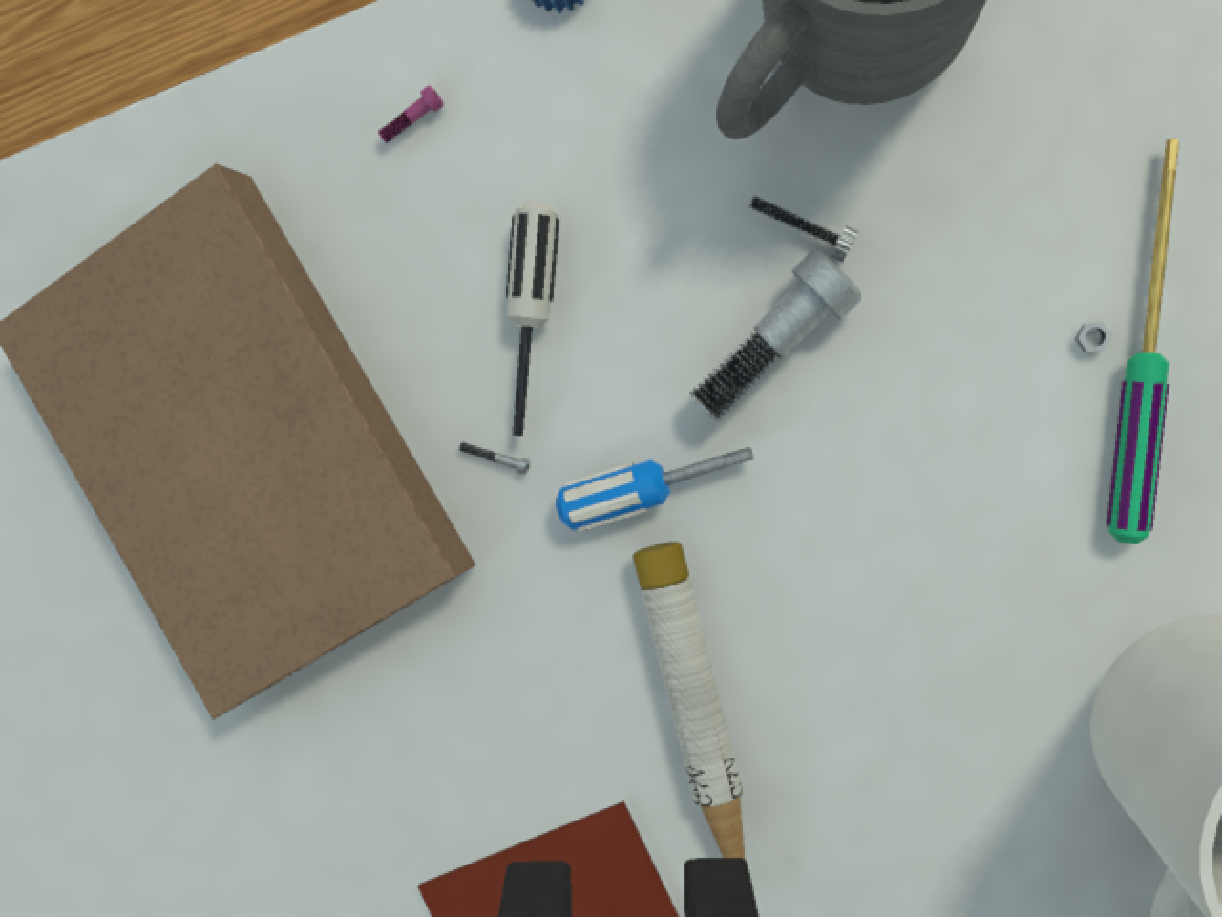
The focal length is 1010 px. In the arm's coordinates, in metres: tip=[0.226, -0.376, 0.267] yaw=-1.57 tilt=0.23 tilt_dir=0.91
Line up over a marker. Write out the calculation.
Marker: pixel (692, 692)
Spot straight below the gripper: (746, 542)
Offset right in the image ~ -0.020 m
Offset up in the image ~ -0.052 m
Image right, in the arm's axes = (cos(yaw), sin(yaw)) = (cos(-1.57), sin(-1.57)) = (0.001, -1.000)
Image up, in the arm's axes = (-sin(yaw), cos(yaw)) = (1.000, 0.001)
Move = offset right * image right + offset up * image up = -0.020 * (0.001, -1.000) + (-0.052) * (1.000, 0.001) = (-0.052, 0.020) m
Goal = tip + move = (0.226, -0.376) + (-0.052, 0.020) = (0.174, -0.356) m
Distance to move = sqrt((-0.052)**2 + 0.020**2) = 0.056 m
Already lined up (within 0.02 m)? 0.056 >= 0.02, so no
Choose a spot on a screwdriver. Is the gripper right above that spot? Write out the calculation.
Screwdriver: pixel (631, 490)
Spot straight below the gripper: (746, 542)
Offset right in the image ~ -0.041 m
Offset up in the image ~ 0.022 m
Image right, in the arm's axes = (cos(yaw), sin(yaw)) = (cos(-1.57), sin(-1.57)) = (0.001, -1.000)
Image up, in the arm's axes = (-sin(yaw), cos(yaw)) = (1.000, 0.001)
Move = offset right * image right + offset up * image up = -0.041 * (0.001, -1.000) + 0.022 * (1.000, 0.001) = (0.022, 0.041) m
Goal = tip + move = (0.226, -0.376) + (0.022, 0.041) = (0.248, -0.335) m
Distance to move = sqrt(0.022**2 + 0.041**2) = 0.047 m
Lined up (within 0.02 m)? 0.047 >= 0.02, so no
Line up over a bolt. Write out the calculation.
Bolt: pixel (779, 331)
Spot straight below the gripper: (746, 542)
Offset right in the image ~ 0.013 m
Offset up in the image ~ 0.078 m
Image right, in the arm's axes = (cos(yaw), sin(yaw)) = (cos(-1.57), sin(-1.57)) = (0.001, -1.000)
Image up, in the arm's axes = (-sin(yaw), cos(yaw)) = (1.000, 0.001)
Move = offset right * image right + offset up * image up = 0.013 * (0.001, -1.000) + 0.078 * (1.000, 0.001) = (0.078, -0.013) m
Goal = tip + move = (0.226, -0.376) + (0.078, -0.013) = (0.304, -0.389) m
Distance to move = sqrt(0.078**2 + (-0.013)**2) = 0.079 m
Already lined up (within 0.02 m)? 0.079 >= 0.02, so no
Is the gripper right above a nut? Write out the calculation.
Nut: pixel (1083, 333)
Spot straight below the gripper: (746, 542)
Offset right in the image ~ 0.116 m
Offset up in the image ~ 0.074 m
Image right, in the arm's axes = (cos(yaw), sin(yaw)) = (cos(-1.57), sin(-1.57)) = (0.001, -1.000)
Image up, in the arm's axes = (-sin(yaw), cos(yaw)) = (1.000, 0.001)
Move = offset right * image right + offset up * image up = 0.116 * (0.001, -1.000) + 0.074 * (1.000, 0.001) = (0.074, -0.116) m
Goal = tip + move = (0.226, -0.376) + (0.074, -0.116) = (0.300, -0.492) m
Distance to move = sqrt(0.074**2 + (-0.116)**2) = 0.138 m
Lined up (within 0.02 m)? 0.138 >= 0.02, so no
